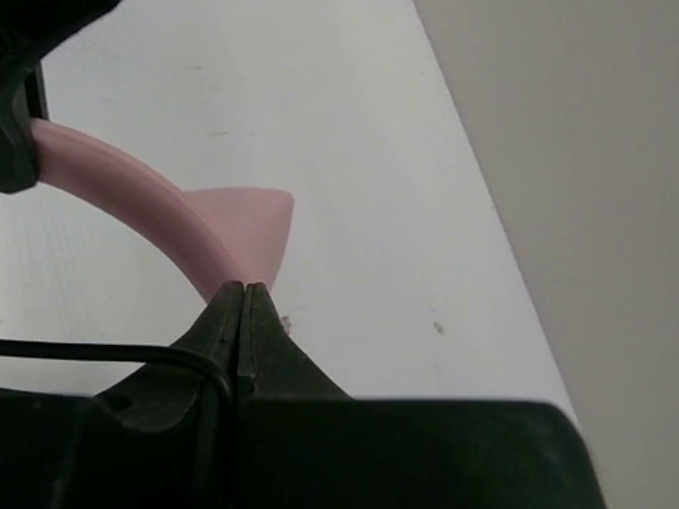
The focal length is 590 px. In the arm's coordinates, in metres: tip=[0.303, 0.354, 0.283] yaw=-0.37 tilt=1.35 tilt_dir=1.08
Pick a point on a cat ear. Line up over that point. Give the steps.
Cat ear: at (251, 217)
Where the gripper would land: (45, 411)
Offset right in the picture ≈ 0.013 m
Offset up in the picture ≈ 0.034 m
Picture right, in the arm's axes = (cos(yaw), sin(yaw)) = (cos(-0.37), sin(-0.37)) = (0.932, -0.362)
Picture up, in the arm's axes = (-sin(yaw), cos(yaw)) = (0.362, 0.932)
Move = offset right · picture right + offset up · picture up = 0.013 · (0.932, -0.362) + 0.034 · (0.362, 0.932) = (0.024, 0.027) m
New position = tip + move = (0.303, 0.354) + (0.024, 0.027) = (0.327, 0.381) m
Distance to move = √(0.024² + 0.027²) = 0.036 m
Lined up before the move (within 0.02 m)? 0.036 ≥ 0.02, so no
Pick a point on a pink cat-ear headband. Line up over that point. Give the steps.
Pink cat-ear headband: at (221, 235)
Where the gripper would land: (45, 411)
Offset right in the picture ≈ 0.002 m
Offset up in the picture ≈ 0.024 m
Picture right, in the arm's axes = (cos(yaw), sin(yaw)) = (cos(-0.37), sin(-0.37)) = (0.932, -0.362)
Picture up, in the arm's axes = (-sin(yaw), cos(yaw)) = (0.362, 0.932)
Move = offset right · picture right + offset up · picture up = 0.002 · (0.932, -0.362) + 0.024 · (0.362, 0.932) = (0.011, 0.022) m
New position = tip + move = (0.303, 0.354) + (0.011, 0.022) = (0.314, 0.376) m
Distance to move = √(0.011² + 0.022²) = 0.025 m
Lined up before the move (within 0.02 m)? 0.025 ≥ 0.02, so no
